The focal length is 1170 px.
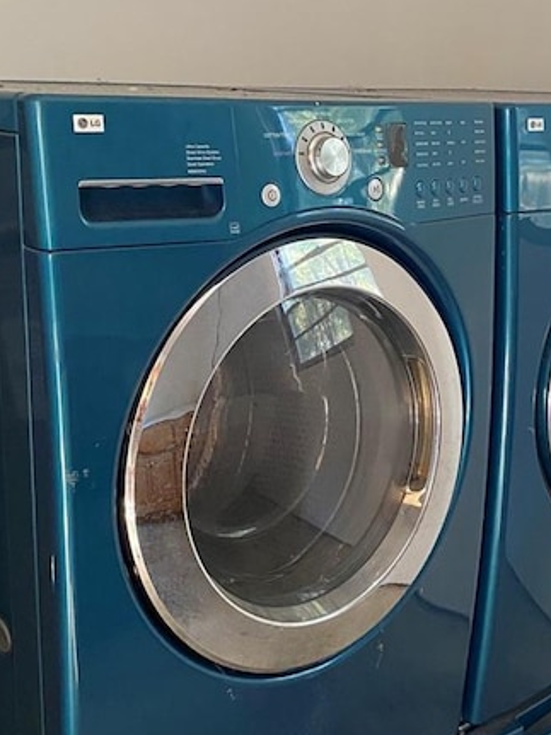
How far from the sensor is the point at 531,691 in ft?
5.41

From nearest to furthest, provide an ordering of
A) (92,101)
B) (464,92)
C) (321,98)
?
(92,101)
(321,98)
(464,92)

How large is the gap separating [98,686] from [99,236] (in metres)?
0.43

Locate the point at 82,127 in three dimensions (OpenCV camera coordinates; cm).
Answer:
(-17, -21, 103)

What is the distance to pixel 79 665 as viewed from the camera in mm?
1124

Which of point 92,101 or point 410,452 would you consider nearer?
point 92,101

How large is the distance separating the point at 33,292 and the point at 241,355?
12.2 inches

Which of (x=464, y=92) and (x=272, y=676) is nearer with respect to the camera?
(x=272, y=676)

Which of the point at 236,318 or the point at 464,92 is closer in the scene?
the point at 236,318

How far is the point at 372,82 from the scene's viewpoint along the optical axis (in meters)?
2.38

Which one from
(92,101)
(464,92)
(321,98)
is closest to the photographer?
(92,101)

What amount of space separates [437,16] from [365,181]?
1.31m

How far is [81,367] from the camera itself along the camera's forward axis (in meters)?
1.05

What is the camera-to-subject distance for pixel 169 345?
1102 millimetres

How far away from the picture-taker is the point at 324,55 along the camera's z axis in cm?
228

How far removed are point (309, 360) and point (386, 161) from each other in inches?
9.6

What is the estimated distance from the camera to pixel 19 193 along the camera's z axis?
3.40 ft

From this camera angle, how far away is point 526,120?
4.60ft

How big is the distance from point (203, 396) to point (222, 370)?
0.12 metres

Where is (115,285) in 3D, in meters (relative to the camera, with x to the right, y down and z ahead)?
(-0.14, -0.07, 1.06)

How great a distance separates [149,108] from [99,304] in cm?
18

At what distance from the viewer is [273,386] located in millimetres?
1345

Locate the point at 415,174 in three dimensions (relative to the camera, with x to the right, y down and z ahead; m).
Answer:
(0.15, -0.21, 1.28)
